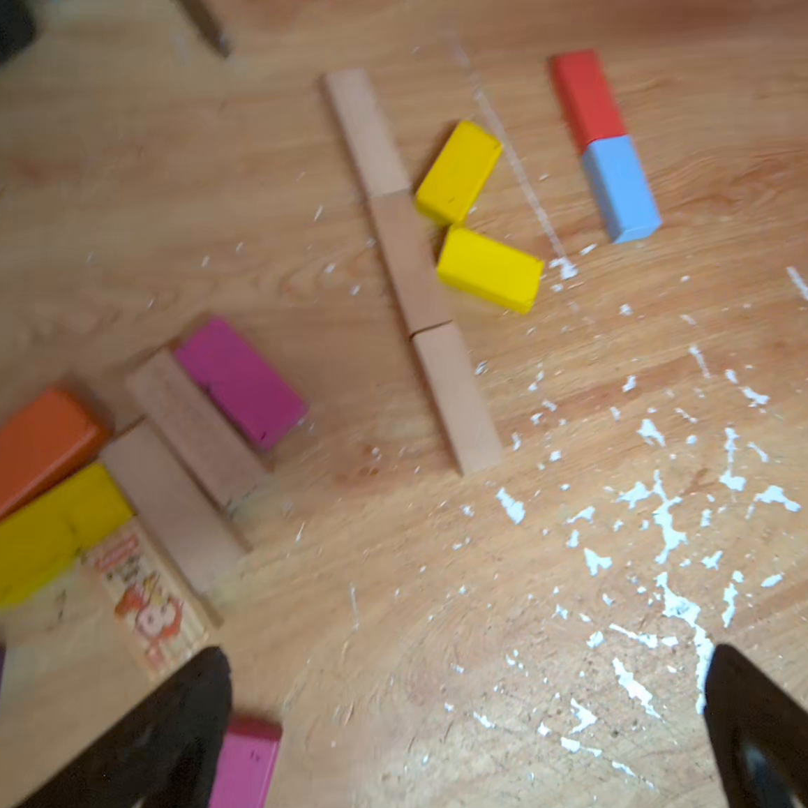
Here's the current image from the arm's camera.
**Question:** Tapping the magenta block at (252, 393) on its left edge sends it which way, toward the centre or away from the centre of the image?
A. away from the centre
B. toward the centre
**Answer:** B

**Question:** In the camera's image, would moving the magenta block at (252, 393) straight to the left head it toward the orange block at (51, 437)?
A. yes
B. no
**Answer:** A

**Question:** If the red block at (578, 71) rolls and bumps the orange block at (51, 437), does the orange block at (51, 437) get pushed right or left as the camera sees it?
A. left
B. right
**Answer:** A

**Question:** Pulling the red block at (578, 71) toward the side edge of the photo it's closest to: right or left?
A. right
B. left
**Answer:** A

